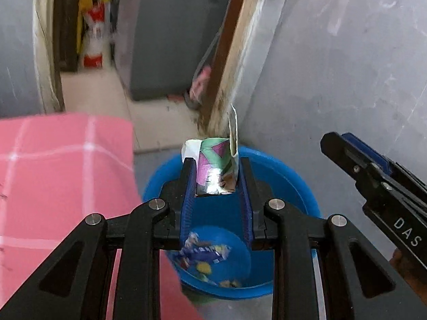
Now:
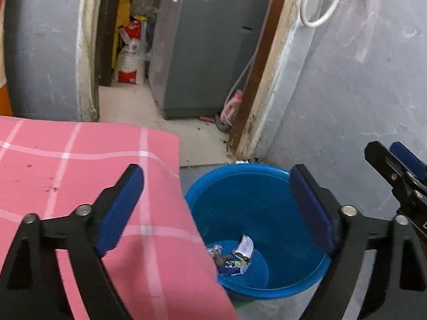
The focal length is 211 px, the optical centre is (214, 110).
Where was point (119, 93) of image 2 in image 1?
[85, 78]
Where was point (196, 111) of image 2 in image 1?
[164, 91]
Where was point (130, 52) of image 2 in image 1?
[94, 36]
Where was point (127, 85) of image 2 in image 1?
[93, 69]
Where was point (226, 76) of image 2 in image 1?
[193, 52]
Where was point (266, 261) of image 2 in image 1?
[246, 245]
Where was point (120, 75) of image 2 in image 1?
[85, 60]
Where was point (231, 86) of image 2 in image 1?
[198, 62]
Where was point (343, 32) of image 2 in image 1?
[315, 2]
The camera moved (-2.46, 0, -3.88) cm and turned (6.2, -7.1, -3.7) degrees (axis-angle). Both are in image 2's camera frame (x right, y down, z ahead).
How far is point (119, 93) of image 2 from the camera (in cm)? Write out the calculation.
Same point in image 1: (85, 78)
Lens distortion: too large to triangulate
Estimated depth ≈ 134.9 cm
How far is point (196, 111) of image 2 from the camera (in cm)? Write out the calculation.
Same point in image 1: (164, 91)
Lens distortion: small
Without the rotation = (164, 91) rotated by (-6.2, 7.1, 3.7) degrees = (192, 112)
Shift in x = 192 − 196 = -4 px, too small to triangulate
Estimated depth ≈ 125.2 cm
